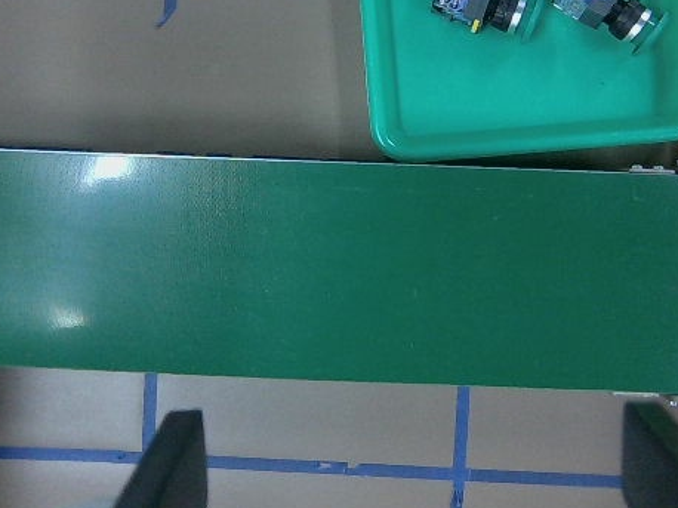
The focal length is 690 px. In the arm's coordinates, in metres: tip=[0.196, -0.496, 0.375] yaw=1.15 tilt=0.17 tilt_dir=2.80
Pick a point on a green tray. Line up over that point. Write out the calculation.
Green tray: pixel (532, 107)
Spot straight below the gripper: (384, 283)
Gap right in the image ~ 0.119 m
Gap up in the image ~ 0.127 m
Image right, in the arm's axes = (cos(yaw), sin(yaw)) = (cos(1.15), sin(1.15)) = (0.408, 0.913)
Image up, in the arm's axes = (-sin(yaw), cos(yaw)) = (-0.913, 0.408)
Move = gap right * image right + gap up * image up = 0.119 * (0.408, 0.913) + 0.127 * (-0.913, 0.408) = (-0.067, 0.160) m
Target = tip + move = (0.196, -0.496) + (-0.067, 0.160) = (0.129, -0.336) m
Distance to move = sqrt((-0.067)**2 + 0.160**2) = 0.173 m
Already lined up (within 0.02 m)? 0.173 >= 0.02, so no
